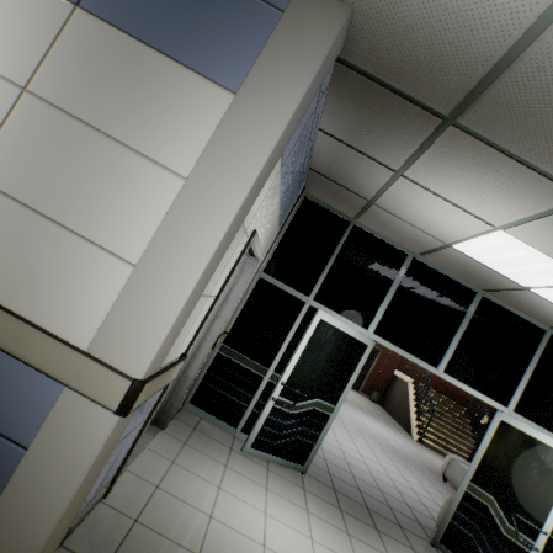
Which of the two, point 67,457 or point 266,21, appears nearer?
point 67,457

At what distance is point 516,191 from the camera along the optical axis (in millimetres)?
2725

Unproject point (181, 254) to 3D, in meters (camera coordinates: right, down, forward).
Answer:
(-0.46, -0.11, 1.94)

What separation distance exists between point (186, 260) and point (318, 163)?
8.69 ft

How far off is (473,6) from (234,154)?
47.8 inches

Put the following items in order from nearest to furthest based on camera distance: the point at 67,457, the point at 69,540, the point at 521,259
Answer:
the point at 67,457
the point at 69,540
the point at 521,259

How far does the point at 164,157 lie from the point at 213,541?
2757 mm

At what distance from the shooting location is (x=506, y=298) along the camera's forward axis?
5.04 metres

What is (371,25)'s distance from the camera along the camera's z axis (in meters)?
2.05

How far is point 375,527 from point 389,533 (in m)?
0.23

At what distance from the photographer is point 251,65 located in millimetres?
2024

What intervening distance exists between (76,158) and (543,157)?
8.42 ft

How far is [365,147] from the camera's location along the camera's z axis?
10.8 ft

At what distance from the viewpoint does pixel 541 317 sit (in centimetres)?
500

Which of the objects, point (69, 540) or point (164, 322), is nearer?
point (164, 322)

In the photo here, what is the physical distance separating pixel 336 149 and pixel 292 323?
8.08ft

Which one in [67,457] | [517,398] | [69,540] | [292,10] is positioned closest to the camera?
[67,457]

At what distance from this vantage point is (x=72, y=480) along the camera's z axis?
1.87m

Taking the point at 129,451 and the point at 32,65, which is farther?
the point at 129,451

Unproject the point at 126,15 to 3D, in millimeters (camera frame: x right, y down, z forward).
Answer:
(-760, -1326, 2041)

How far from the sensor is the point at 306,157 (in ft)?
12.1

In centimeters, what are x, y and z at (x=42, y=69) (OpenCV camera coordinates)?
(-117, -104, 202)

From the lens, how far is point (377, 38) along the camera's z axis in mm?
2115
